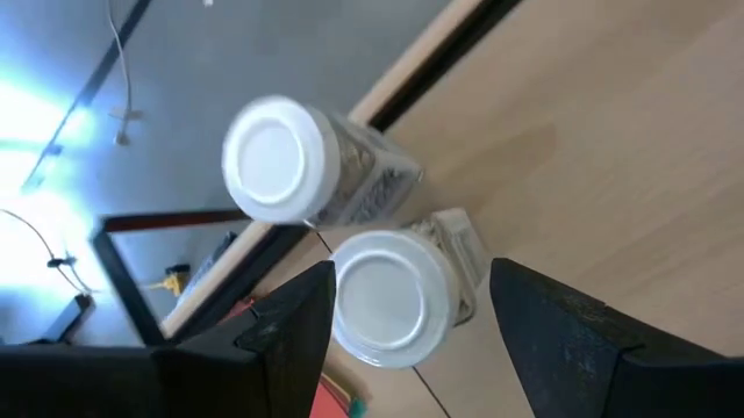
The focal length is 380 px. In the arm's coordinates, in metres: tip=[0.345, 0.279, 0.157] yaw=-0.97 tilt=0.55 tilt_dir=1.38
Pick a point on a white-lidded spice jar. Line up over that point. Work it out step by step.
White-lidded spice jar: pixel (412, 271)
Where the gripper would land: (410, 276)
Gap right in the picture ≈ 0.001 m
Gap up in the picture ≈ 0.002 m
Picture right, in the arm's axes = (cos(yaw), sin(yaw)) = (cos(-0.97), sin(-0.97)) = (0.565, -0.825)
Picture up, in the arm's axes = (-sin(yaw), cos(yaw)) = (0.825, 0.565)
Move = gap right * picture right + gap up * picture up = 0.001 * (0.565, -0.825) + 0.002 * (0.825, 0.565) = (0.002, 0.000) m
Target = tip + move = (0.345, 0.279) + (0.002, 0.000) = (0.347, 0.279) m
Distance to move = sqrt(0.002^2 + 0.000^2) = 0.002 m
Lined up to begin with (within 0.02 m)? 0.002 < 0.02, so yes
